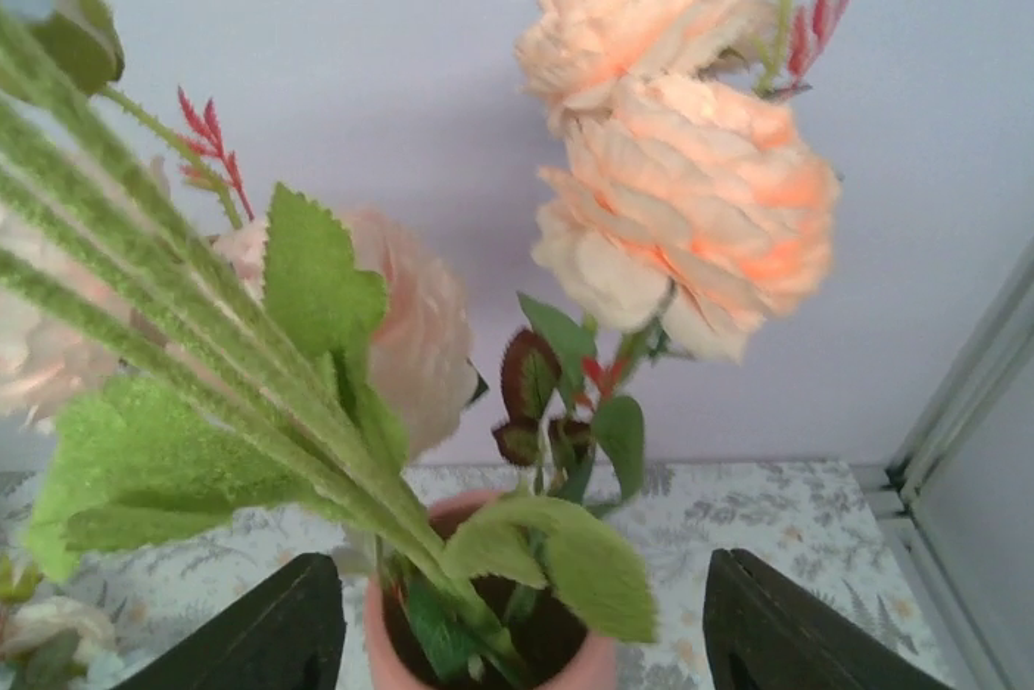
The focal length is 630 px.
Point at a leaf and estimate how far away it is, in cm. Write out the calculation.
Position in the image: (149, 463)
Edge pixels: (122, 376), (174, 534)
Apparent size = √((174 - 122)² + (534 - 376)²) = 166 px
Physical size ≈ 3.0 cm
Distance = focal length × physical size / apparent size = 630 × 3.0 / 166 = 11.4 cm
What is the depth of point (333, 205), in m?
0.421
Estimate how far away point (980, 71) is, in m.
0.368
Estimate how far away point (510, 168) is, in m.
0.407
